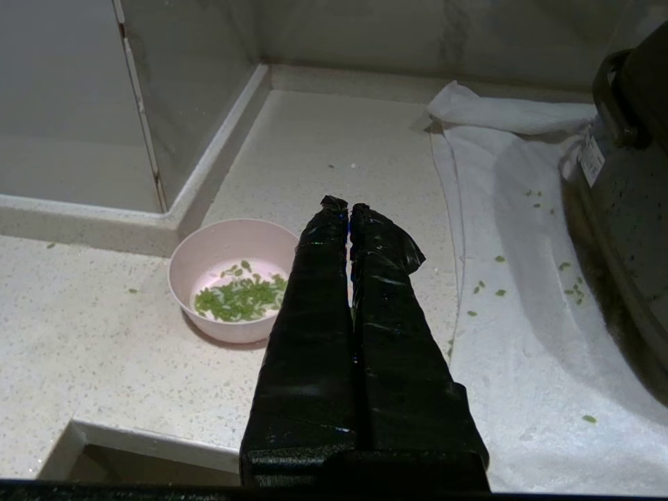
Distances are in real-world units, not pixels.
Between the point at (209, 216) and the point at (162, 378), the distance is 20.0 cm.
From where the picture was taken, the point at (78, 401) is about 32.5 cm away.
The point at (228, 23) is at a depth of 53.5 cm.
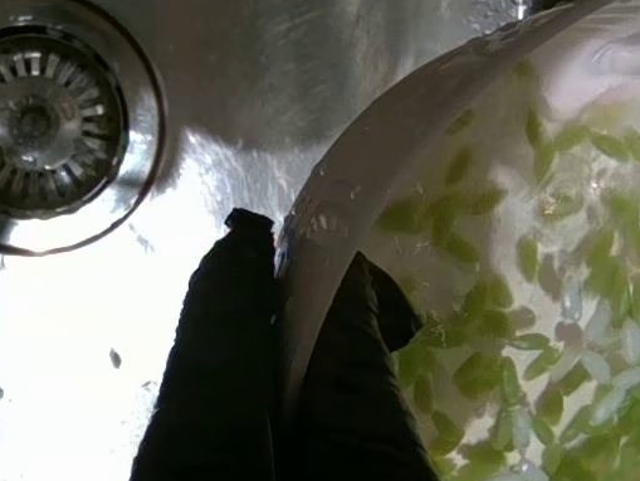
Between the point at (13, 195) and the point at (35, 354), the distance is 7.7 cm.
From where the picture was taken, the point at (414, 16) is about 39.5 cm away.
The point at (35, 354) is at a depth of 37.8 cm.
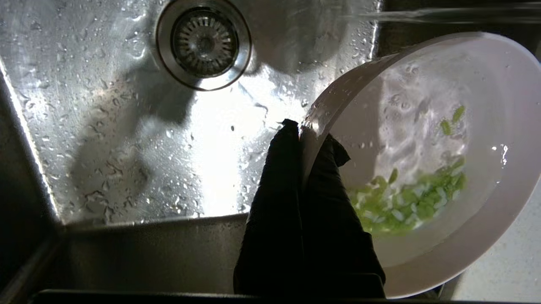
Between the point at (179, 158) and the point at (163, 159), the distance is 2.3 cm.
From where the picture was taken, the point at (163, 159) is about 40.2 cm away.
The point at (220, 176) is at a depth of 42.9 cm.
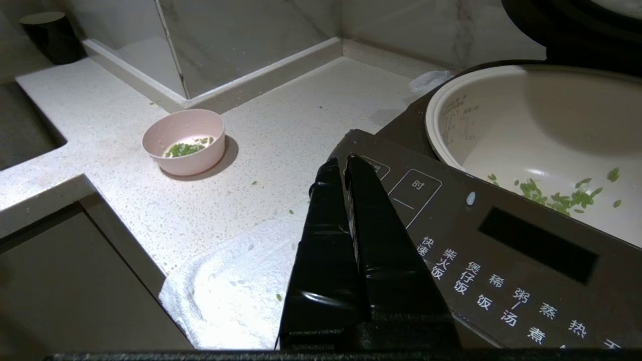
Between the point at (172, 131) and the point at (143, 218), the distance is 16.0 cm.
From where the picture was taken, the point at (231, 98) is about 59.4 cm away.
The point at (610, 162) is at a depth of 32.2 cm.
